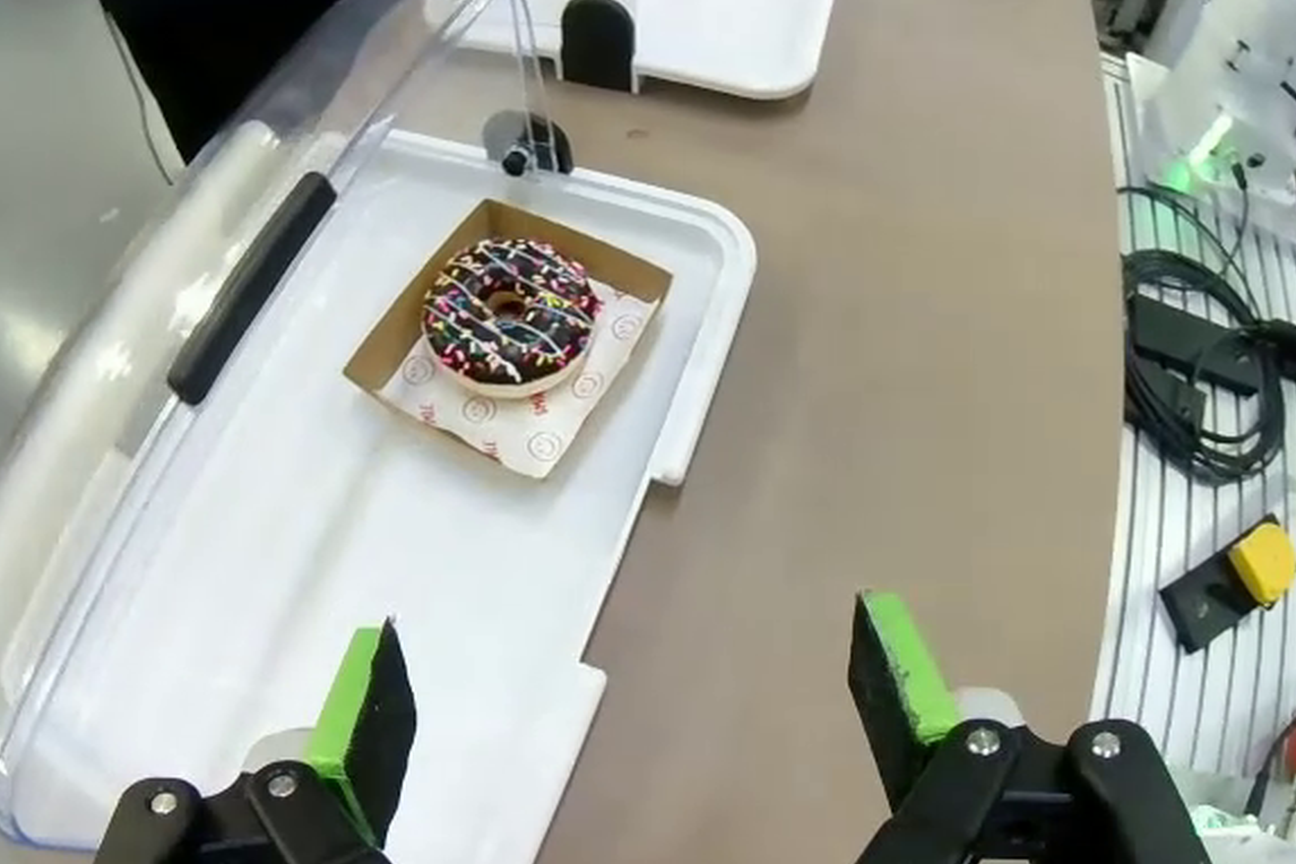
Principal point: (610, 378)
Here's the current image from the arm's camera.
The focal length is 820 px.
How is the donut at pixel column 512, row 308 positioned relative to the camera? Give its x, y, z in cm, where the axes are x right, y down, z forward. -5.4, -3.9, 45.6
